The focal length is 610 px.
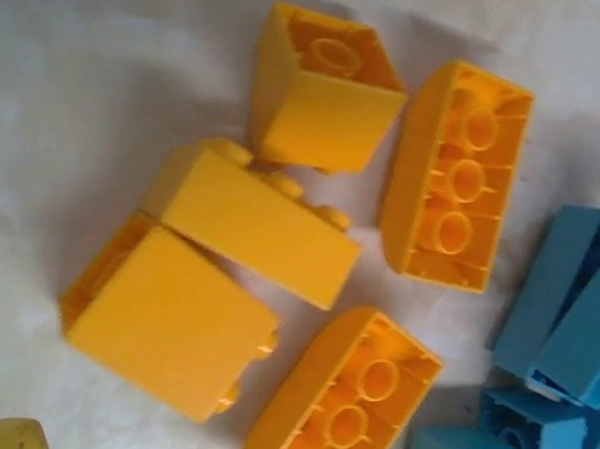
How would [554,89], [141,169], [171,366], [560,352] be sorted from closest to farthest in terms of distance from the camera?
[171,366] → [141,169] → [560,352] → [554,89]

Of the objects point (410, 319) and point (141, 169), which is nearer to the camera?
point (141, 169)

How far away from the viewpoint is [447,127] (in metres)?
0.180

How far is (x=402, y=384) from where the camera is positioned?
0.600 feet

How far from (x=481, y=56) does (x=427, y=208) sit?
0.194 ft

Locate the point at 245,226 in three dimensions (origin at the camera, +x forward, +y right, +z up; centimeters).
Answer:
(14.2, -1.2, -0.1)

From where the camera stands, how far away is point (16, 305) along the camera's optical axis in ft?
0.512

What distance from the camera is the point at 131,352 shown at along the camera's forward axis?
13.6cm

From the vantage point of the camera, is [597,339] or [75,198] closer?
[75,198]

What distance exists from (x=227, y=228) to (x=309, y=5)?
75mm

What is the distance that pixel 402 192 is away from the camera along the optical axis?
0.592 feet

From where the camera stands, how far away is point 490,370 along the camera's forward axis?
219mm

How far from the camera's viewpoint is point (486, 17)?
0.653 ft

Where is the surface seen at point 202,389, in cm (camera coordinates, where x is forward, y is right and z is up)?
(14.3, -2.2, -3.8)

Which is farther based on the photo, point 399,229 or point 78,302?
point 399,229

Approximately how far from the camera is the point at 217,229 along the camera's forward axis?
140 mm

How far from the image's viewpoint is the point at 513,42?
0.672 ft

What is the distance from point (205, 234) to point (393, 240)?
0.063 m

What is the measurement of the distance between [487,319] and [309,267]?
95 millimetres

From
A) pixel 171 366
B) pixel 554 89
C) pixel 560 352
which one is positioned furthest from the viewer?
pixel 554 89

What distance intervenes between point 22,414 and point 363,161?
0.363 feet

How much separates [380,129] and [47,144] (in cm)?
8.4

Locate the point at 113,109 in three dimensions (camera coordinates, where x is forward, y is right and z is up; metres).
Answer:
(0.159, -0.047, 0.029)
